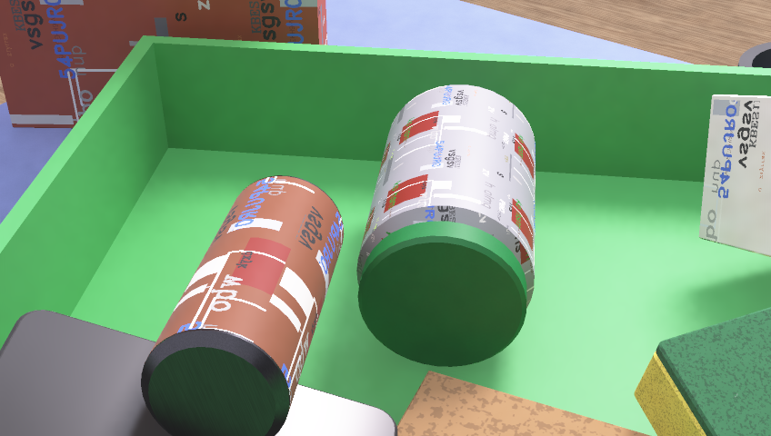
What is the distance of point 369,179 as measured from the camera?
0.608 meters

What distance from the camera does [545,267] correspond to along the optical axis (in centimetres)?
53.7

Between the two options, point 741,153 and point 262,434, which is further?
point 741,153

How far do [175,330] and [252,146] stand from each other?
29.4 cm

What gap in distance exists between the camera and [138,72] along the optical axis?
577mm

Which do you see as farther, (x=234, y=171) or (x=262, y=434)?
(x=234, y=171)

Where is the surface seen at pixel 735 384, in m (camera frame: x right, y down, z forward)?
(0.131, 0.063, 0.381)

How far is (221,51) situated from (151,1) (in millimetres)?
58

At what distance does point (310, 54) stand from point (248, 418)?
0.288 metres

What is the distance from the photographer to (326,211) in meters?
0.445

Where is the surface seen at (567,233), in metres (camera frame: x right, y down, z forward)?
(0.101, 0.009, 0.562)

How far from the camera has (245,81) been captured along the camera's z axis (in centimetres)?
60.5

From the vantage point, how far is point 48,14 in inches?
24.37

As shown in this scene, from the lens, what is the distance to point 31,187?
471mm

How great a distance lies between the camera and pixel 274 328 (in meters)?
0.358

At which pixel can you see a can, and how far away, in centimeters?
[246,315], 35.4 centimeters

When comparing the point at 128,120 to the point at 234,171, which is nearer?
the point at 128,120

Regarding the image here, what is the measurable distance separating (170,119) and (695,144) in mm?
316
